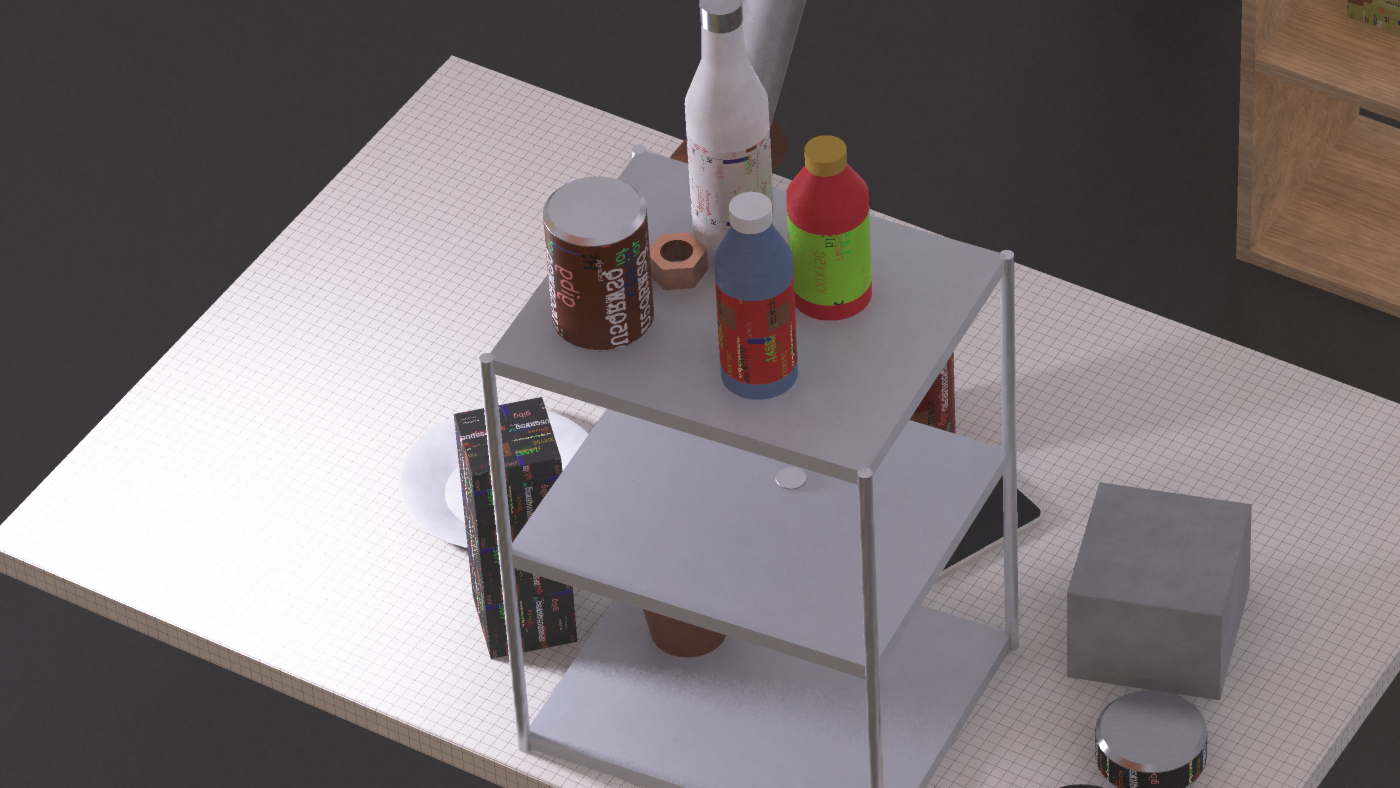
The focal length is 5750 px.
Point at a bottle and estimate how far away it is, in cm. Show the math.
Location: (725, 125)
Edge pixels: (687, 135), (769, 130)
Size in the image = √((769 − 687)² + (135 − 130)²) = 82 px
Physical size ≈ 5.9 cm
Depth = focal length × physical size / size in the image = 5750 × 5.9 / 82 = 413.7 cm
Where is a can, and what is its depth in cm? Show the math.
Location: (598, 263)
Edge pixels: (591, 177), (606, 350)
Size in the image = √((606 − 591)² + (350 − 177)²) = 174 px
Physical size ≈ 12.6 cm
Depth = focal length × physical size / size in the image = 5750 × 12.6 / 174 = 416.4 cm
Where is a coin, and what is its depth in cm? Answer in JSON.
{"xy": [791, 478], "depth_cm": 432.2}
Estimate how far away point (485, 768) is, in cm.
443.5
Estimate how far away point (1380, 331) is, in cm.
588.4
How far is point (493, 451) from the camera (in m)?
4.203
